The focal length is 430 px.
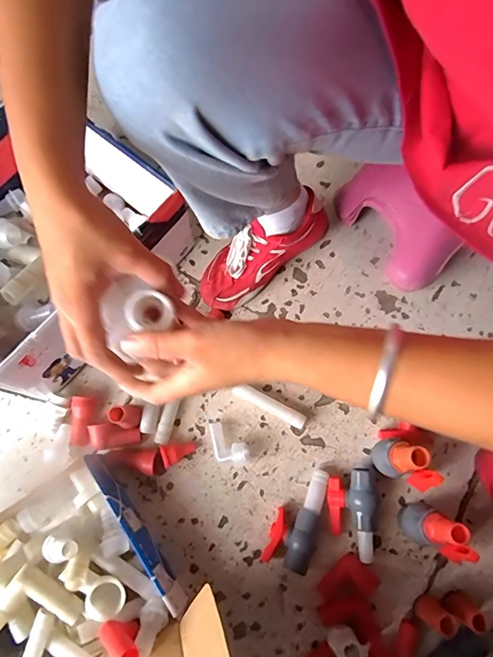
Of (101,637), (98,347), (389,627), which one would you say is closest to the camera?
(98,347)

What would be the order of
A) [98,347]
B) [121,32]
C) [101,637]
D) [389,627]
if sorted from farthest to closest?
1. [389,627]
2. [101,637]
3. [98,347]
4. [121,32]

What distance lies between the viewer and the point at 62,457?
64.5 cm

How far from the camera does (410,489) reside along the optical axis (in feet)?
2.069

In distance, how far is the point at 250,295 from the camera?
70.8 cm

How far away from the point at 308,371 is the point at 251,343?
0.041 metres

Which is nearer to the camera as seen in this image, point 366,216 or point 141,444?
point 141,444

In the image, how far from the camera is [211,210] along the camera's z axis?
48.2 cm

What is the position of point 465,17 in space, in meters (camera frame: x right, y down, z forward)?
(0.115, -0.163, 0.225)

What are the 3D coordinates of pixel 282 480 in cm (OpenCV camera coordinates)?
(5.3, 22.4, 63.7)

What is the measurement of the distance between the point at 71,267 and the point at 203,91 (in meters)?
0.142

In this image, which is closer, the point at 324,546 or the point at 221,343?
the point at 221,343

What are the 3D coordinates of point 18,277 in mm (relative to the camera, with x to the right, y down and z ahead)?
(-310, -69, 585)

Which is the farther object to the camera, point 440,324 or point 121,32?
point 440,324

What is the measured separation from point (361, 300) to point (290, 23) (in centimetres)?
49.4

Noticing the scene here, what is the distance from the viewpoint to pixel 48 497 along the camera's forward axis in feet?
2.037

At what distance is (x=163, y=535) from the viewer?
61.9 centimetres

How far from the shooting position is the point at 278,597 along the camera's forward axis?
0.594m

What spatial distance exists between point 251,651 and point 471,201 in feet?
2.019

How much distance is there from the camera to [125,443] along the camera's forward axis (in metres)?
0.641

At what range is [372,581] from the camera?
57.1 cm

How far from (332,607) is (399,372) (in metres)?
0.471

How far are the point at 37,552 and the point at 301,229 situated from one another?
573mm
